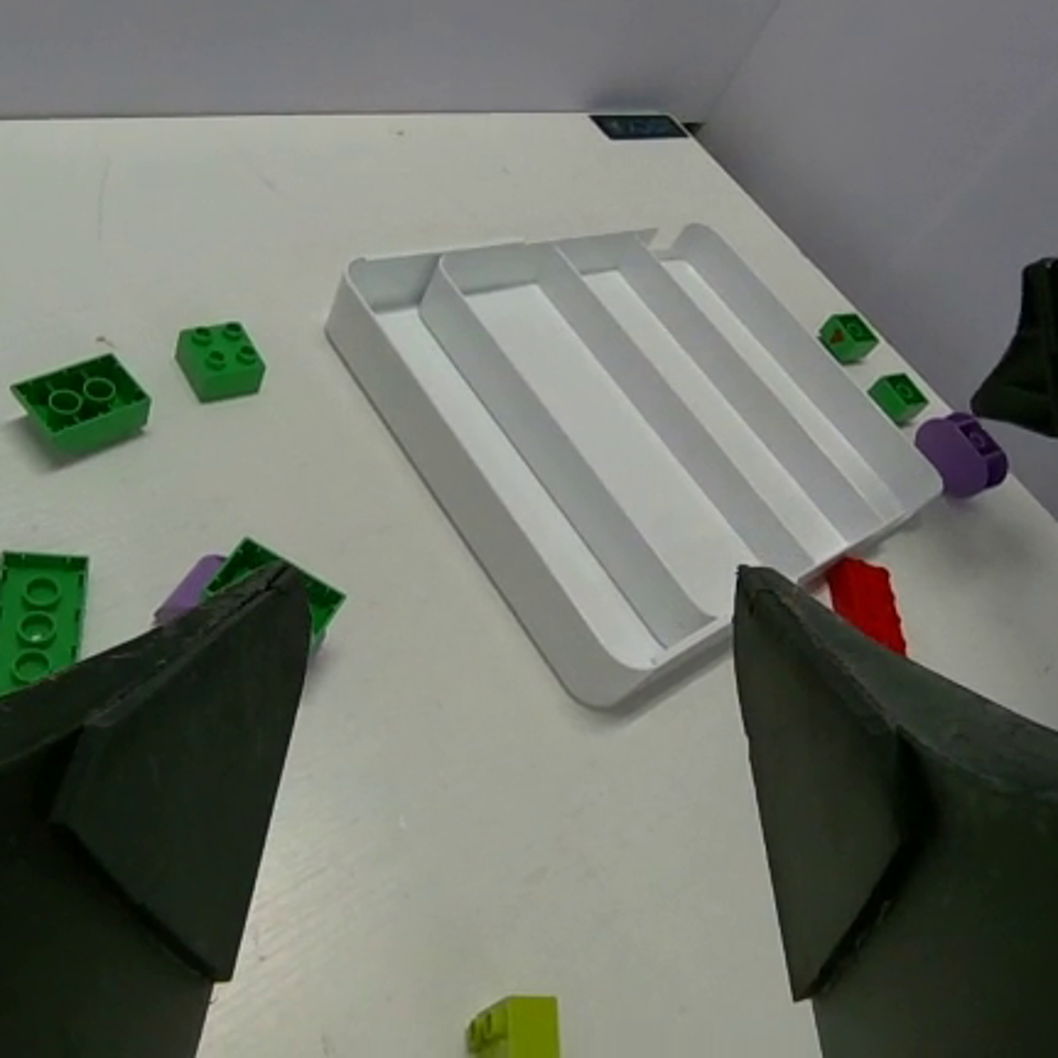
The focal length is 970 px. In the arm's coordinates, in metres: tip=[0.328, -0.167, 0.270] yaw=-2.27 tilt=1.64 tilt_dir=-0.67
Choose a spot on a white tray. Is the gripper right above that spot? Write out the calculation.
White tray: at (622, 418)
Where the gripper would land: (217, 1013)
Offset right in the image ~ 0.160 m
Offset up in the image ~ 0.346 m
Image right, in the arm's axes = (cos(yaw), sin(yaw)) = (cos(-2.27), sin(-2.27)) = (-0.644, -0.765)
Image up, in the arm's axes = (-sin(yaw), cos(yaw)) = (0.765, -0.644)
Move = offset right * image right + offset up * image up = 0.160 * (-0.644, -0.765) + 0.346 * (0.765, -0.644) = (0.162, -0.345) m
New position = tip + move = (0.328, -0.167) + (0.162, -0.345) = (0.490, -0.512) m
Distance to move = sqrt(0.162**2 + (-0.345)**2) = 0.381 m
Lined up (within 0.02 m)? 0.381 >= 0.02, so no
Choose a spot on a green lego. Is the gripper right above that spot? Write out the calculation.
Green lego: at (38, 610)
Where the gripper would land: (217, 1013)
Offset right in the image ~ -0.101 m
Offset up in the image ~ 0.127 m
Image right, in the arm's axes = (cos(yaw), sin(yaw)) = (cos(-2.27), sin(-2.27)) = (-0.644, -0.765)
Image up, in the arm's axes = (-sin(yaw), cos(yaw)) = (0.765, -0.644)
Move = offset right * image right + offset up * image up = -0.101 * (-0.644, -0.765) + 0.127 * (0.765, -0.644) = (0.162, -0.005) m
New position = tip + move = (0.328, -0.167) + (0.162, -0.005) = (0.490, -0.172) m
Distance to move = sqrt(0.162**2 + (-0.005)**2) = 0.162 m
Lined up (within 0.02 m)? 0.162 >= 0.02, so no
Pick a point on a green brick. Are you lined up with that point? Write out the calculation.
Green brick: at (87, 406)
Where the gripper would land: (217, 1013)
Offset right in the image ~ -0.115 m
Offset up in the image ~ 0.224 m
Image right, in the arm's axes = (cos(yaw), sin(yaw)) = (cos(-2.27), sin(-2.27)) = (-0.644, -0.765)
Image up, in the arm's axes = (-sin(yaw), cos(yaw)) = (0.765, -0.644)
Move = offset right * image right + offset up * image up = -0.115 * (-0.644, -0.765) + 0.224 * (0.765, -0.644) = (0.245, -0.056) m
New position = tip + move = (0.328, -0.167) + (0.245, -0.056) = (0.573, -0.223) m
Distance to move = sqrt(0.245**2 + (-0.056)**2) = 0.251 m
Lined up (within 0.02 m)? 0.251 >= 0.02, so no
